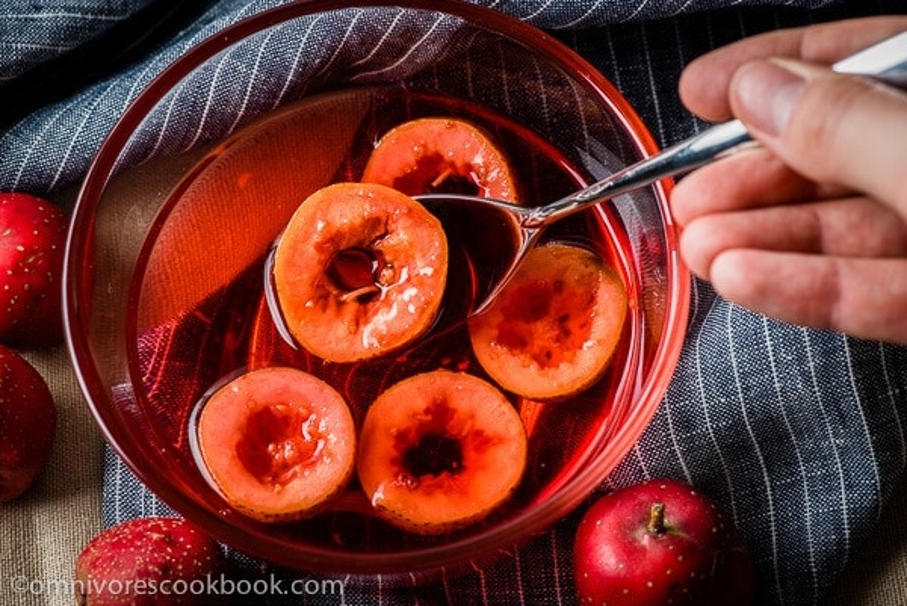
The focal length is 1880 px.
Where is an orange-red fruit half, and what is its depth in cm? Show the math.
Location: (360, 271)
Opposite edges: (307, 349), (408, 197)
Apparent size = √((408 − 307)² + (349 − 197)²) = 182 px
Real size ≈ 3.3 cm
Depth = focal length × real size ÷ apparent size = 1880 × 3.3 ÷ 182 = 34.1 cm
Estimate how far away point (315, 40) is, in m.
0.357
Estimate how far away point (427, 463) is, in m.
0.339
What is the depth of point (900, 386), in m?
0.361
